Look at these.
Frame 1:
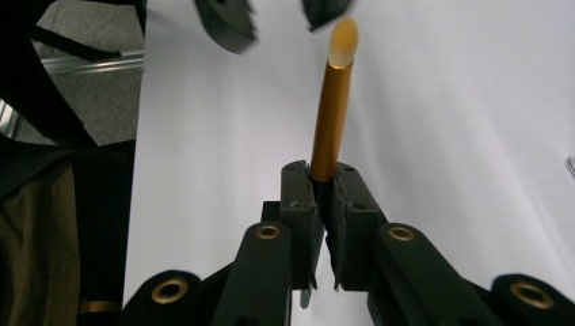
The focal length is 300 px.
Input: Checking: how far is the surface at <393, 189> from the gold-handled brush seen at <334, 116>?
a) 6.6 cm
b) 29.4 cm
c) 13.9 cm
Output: c)
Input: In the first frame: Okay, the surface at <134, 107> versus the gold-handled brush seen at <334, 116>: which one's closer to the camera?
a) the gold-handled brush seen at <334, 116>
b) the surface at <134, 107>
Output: a)
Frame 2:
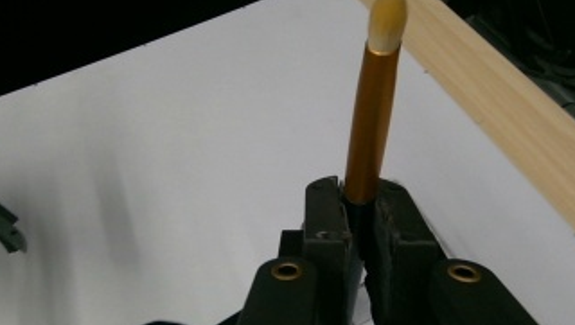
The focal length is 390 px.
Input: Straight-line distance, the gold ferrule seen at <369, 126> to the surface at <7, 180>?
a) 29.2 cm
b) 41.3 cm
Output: b)
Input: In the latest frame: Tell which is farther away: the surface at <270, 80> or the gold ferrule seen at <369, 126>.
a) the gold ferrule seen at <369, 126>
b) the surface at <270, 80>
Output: b)
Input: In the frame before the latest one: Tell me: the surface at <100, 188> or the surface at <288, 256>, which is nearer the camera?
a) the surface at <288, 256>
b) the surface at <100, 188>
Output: a)
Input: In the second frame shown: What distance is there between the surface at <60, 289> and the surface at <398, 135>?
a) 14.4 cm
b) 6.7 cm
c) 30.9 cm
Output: c)
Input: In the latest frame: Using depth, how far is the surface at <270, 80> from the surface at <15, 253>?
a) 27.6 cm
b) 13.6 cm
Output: a)
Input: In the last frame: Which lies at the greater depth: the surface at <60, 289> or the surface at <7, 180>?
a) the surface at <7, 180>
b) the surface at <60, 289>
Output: a)
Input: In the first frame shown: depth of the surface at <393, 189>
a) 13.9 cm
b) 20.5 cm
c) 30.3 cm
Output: b)
